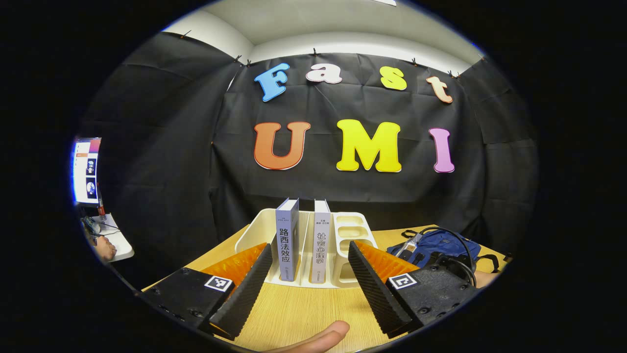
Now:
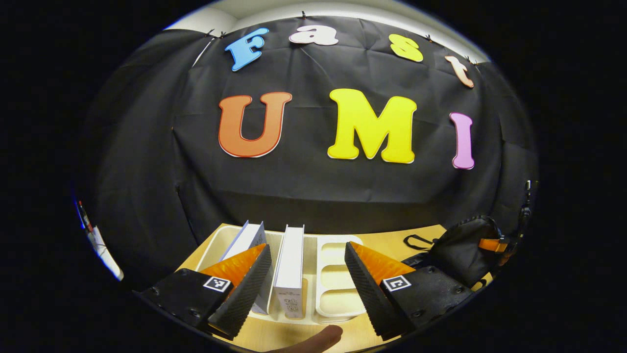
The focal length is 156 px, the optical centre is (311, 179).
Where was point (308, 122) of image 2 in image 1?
[322, 144]
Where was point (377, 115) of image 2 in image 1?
[370, 138]
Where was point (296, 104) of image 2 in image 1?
[313, 131]
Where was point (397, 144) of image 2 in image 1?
[386, 159]
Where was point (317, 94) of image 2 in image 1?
[328, 124]
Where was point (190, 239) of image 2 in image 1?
[213, 239]
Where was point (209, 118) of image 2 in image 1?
[245, 137]
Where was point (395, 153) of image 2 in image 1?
[386, 165]
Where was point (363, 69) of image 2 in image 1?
[360, 102]
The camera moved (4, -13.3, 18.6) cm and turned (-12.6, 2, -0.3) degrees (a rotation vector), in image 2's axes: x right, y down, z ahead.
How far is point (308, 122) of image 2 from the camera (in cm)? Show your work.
In image 1: (322, 144)
Lens distortion: too large to triangulate
Estimated depth ≈ 51.7 cm
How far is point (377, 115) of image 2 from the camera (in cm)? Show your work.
In image 1: (370, 138)
Lens distortion: too large to triangulate
Estimated depth ≈ 50.1 cm
